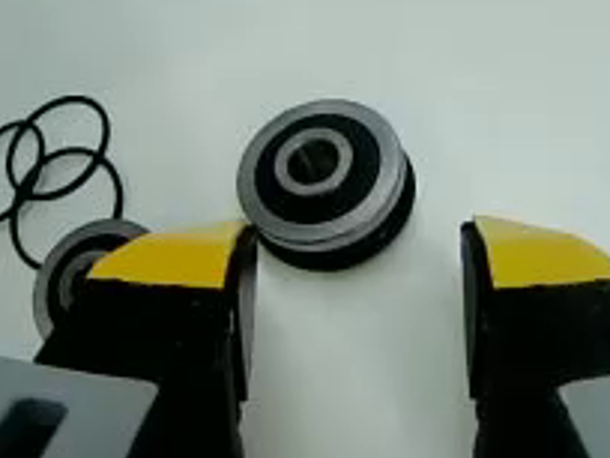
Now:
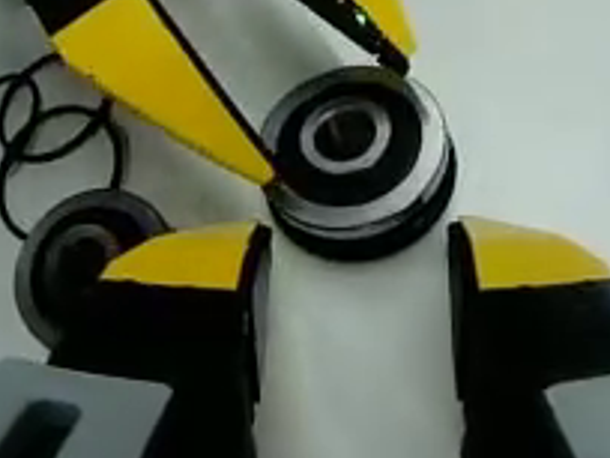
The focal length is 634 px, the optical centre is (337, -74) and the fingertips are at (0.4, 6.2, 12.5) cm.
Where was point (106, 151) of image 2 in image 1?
[107, 186]
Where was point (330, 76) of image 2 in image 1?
[301, 109]
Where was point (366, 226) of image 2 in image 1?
[335, 239]
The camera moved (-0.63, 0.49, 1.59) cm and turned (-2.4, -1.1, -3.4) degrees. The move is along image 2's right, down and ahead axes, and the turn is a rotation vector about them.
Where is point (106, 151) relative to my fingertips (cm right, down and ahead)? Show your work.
Same point in image 1: (107, 186)
Lens distortion: too large to triangulate
Depth ≈ 15.9 cm
Right of the camera ≈ -6.4 cm
Down from the camera ≈ 6.2 cm
Offset = (right, down, depth) - fingertips = (-6.4, 6.2, 15.9) - (0.4, 6.2, 12.5) = (-6.8, 0.0, 3.4) cm
Between the fingers? no
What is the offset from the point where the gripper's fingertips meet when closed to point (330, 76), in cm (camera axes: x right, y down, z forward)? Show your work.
Same point in image 1: (301, 109)
Lens distortion: small
Corrected for the turn = (301, 109) rotated by (2.4, 1.1, 3.4) degrees = (304, 78)
Shift in x = 304 - 330 = -26 px
Pixels from centre = 304 - 337 = -33 px
Depth = (focal length · move right - pixels from centre · move ahead) / shift = (634 · (-0.63) - (-33) · 1.59) / (-26) = (-399.42 - (-52.47)) / (-26) = -346.95 / (-26) = 13.3 cm
Right of the camera = (x - centre x) · depth / focal length = (330 - 337) · 13.3 / 634 = -0.1 cm
Down from the camera = (y - centre y) · depth / focal length = (76 - (-74)) · 13.3 / 634 = 3.1 cm
Offset = (right, down, depth) - fingertips = (-0.1, 3.1, 13.3) - (0.4, 6.2, 12.5) = (-0.5, -3.1, 0.8) cm
Between the fingers? no
